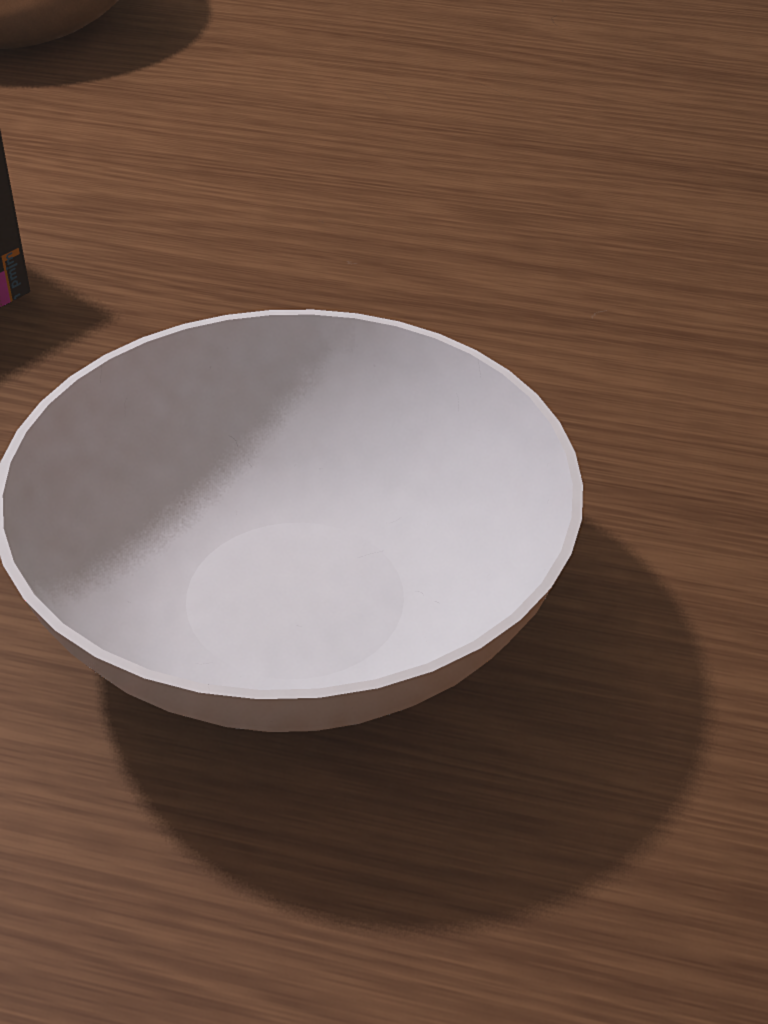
**Is it more than 40 inches from the camera to the bowl at pixel [288, 516]? Reply YES or NO.**
NO

**Estimate the camera's range to point [193, 285].**
approximately 22.9 inches

**Checking: how far is point [268, 985] from the bowl at pixel [288, 516]?**
approximately 6.7 inches

